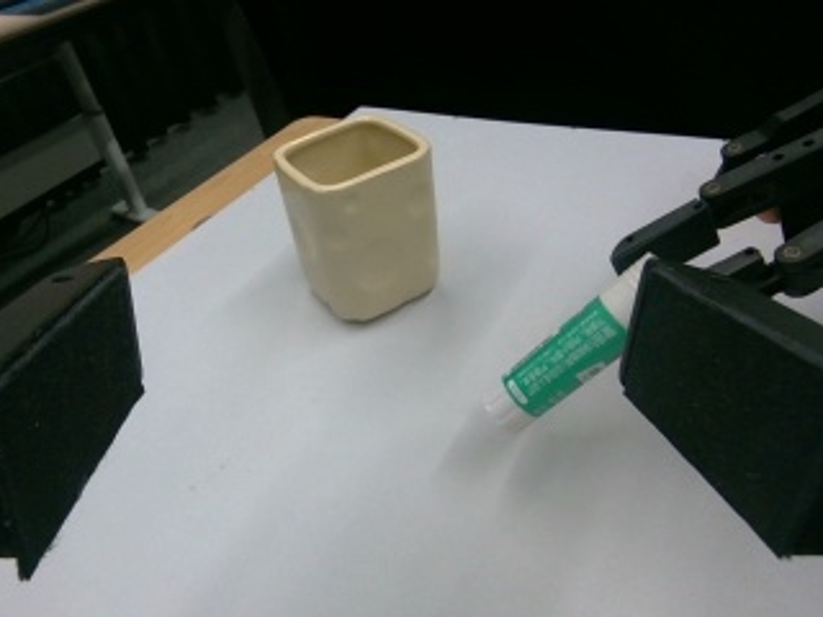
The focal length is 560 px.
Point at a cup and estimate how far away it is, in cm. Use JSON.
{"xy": [358, 219], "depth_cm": 32.6}
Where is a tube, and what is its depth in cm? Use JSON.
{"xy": [559, 363], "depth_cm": 24.0}
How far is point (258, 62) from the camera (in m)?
1.528
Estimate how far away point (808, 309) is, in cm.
32.3
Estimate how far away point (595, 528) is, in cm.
25.2
